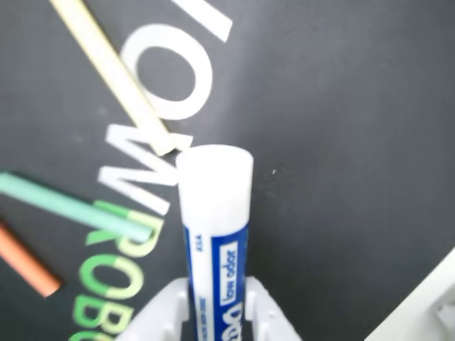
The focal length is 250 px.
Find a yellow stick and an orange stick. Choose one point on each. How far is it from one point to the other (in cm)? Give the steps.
Yellow stick: at (107, 70), depth ≈ 10.0 cm
Orange stick: at (28, 263), depth ≈ 14.9 cm
Offset in the image plane ≈ 12.0 cm
Depth offset = 14.9 − 10.0 = 4.9 cm
Distance = √(offset in the image plane² + depth offset²) = √(12.0² + 4.9²) = 13.0 cm
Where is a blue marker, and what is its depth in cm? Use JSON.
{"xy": [215, 234], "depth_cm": 8.4}
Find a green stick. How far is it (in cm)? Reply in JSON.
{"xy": [71, 206], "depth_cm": 13.0}
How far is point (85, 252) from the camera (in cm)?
15.4
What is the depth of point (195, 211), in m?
0.081
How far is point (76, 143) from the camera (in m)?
0.122
